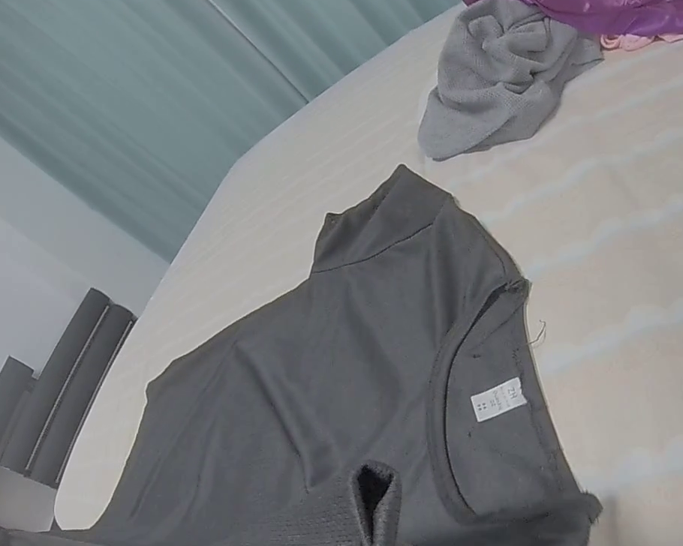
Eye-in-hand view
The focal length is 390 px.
In camera coordinates, the spot at pixel [649, 341] has a depth of 16.9 cm.
Looking through the camera, the spot at pixel [190, 299] is about 79.8 cm away.
Measured from the camera, the farther of the spot at pixel [673, 82] and the spot at pixel [208, 67] is the spot at pixel [208, 67].
The camera depth at the spot at pixel [322, 189] is 65.5 cm.
Comparing the spot at pixel [458, 478] and the spot at pixel [73, 391], the more distant object is the spot at pixel [73, 391].
The straight-line distance between the spot at pixel [208, 67] and the spot at pixel [673, 82] is 183.9 cm.
